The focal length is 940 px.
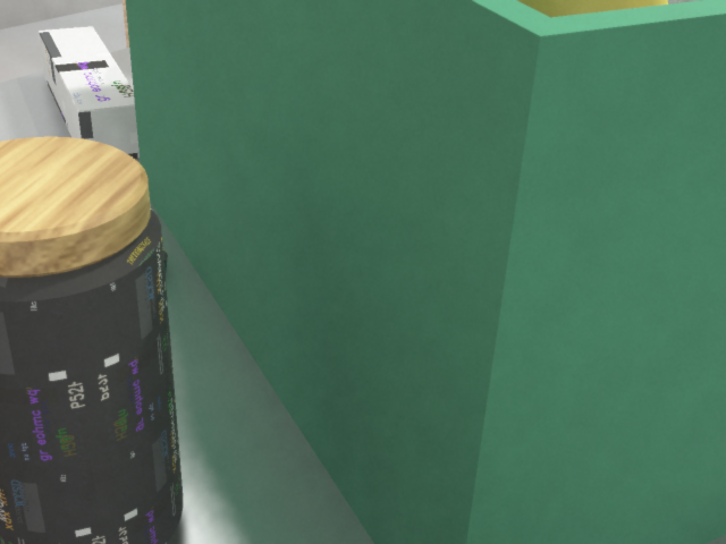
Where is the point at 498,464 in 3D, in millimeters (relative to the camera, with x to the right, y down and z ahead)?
(41, 58, 281)

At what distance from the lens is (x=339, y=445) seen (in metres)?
0.379

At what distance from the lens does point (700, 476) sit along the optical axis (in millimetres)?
343

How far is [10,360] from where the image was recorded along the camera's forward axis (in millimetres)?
283

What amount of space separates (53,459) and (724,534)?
0.259 metres

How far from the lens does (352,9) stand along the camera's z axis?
0.945 feet

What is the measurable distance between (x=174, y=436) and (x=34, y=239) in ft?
0.352

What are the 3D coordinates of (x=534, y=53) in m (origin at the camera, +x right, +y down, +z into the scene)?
(0.039, -0.049, 0.211)

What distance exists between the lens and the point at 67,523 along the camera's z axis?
12.61 inches

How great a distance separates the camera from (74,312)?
10.99 inches

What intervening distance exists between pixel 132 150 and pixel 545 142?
18.20 inches

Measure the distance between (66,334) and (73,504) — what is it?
69 millimetres

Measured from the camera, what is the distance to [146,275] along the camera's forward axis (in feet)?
0.973

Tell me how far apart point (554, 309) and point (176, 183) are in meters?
0.317

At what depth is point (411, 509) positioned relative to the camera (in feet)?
1.075

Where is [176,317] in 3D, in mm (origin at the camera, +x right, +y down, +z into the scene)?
(-96, 24, 490)

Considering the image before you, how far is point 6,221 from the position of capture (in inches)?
10.64
